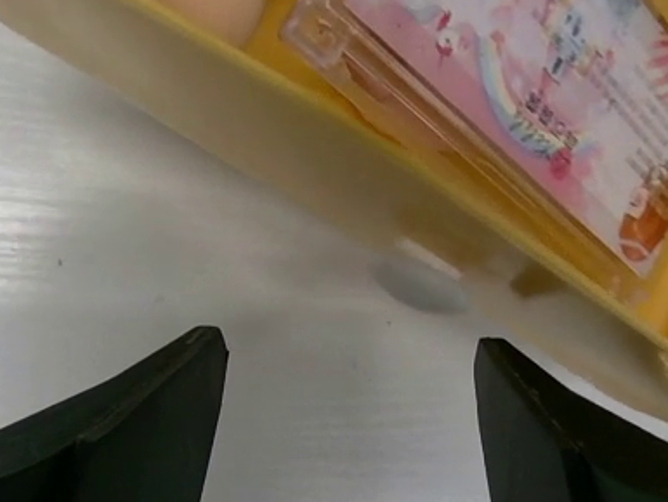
What's the depth to the spot at pixel (486, 79)? 5.6 inches.
the depth at the spot at pixel (45, 77)? 8.1 inches.
Is distance camera to the spot at pixel (2, 284) smaller than 18 inches? Return a boolean. True
Can you tell me which is farther away, the spot at pixel (436, 360) or the spot at pixel (158, 330)? The spot at pixel (436, 360).
What's the distance to the spot at pixel (399, 195) from the camera position? 4.5 inches.
